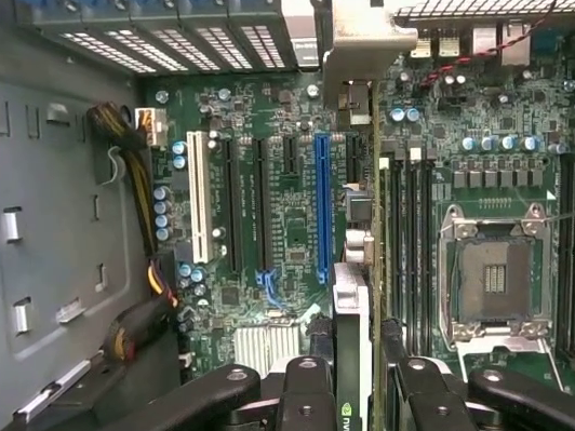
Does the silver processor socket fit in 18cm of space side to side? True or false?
True.
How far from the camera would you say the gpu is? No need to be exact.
13cm.
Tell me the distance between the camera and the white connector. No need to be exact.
28cm.
